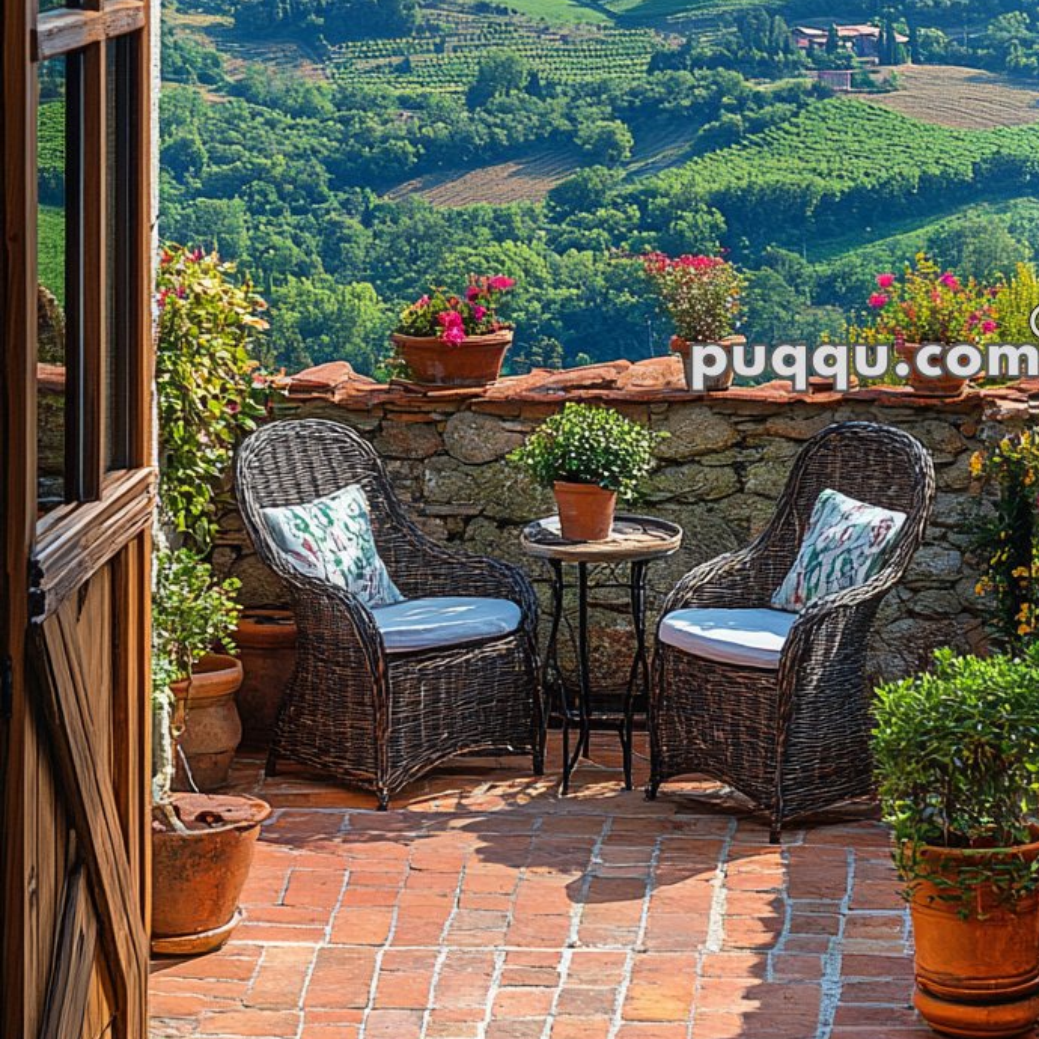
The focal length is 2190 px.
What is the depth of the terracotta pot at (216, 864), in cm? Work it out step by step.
Edges: (201, 793), (201, 955)
True span ≈ 38.5 cm
Apparent span = 955 − 793 = 162 px
Depth = focal length × true span / apparent span = 2190 × 38.5 / 162 = 520.5 cm
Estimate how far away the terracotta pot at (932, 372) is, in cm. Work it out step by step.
Edges: (907, 381), (969, 381)
True span ≈ 20.5 cm
Apparent span = 969 − 907 = 62 px
Depth = focal length × true span / apparent span = 2190 × 20.5 / 62 = 724.1 cm
